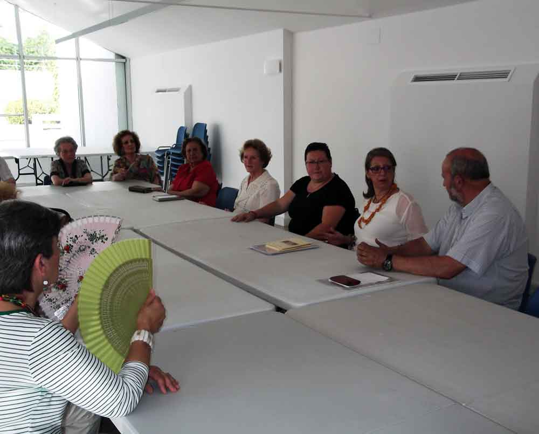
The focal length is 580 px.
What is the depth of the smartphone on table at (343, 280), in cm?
245.9
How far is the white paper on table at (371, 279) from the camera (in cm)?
254.4
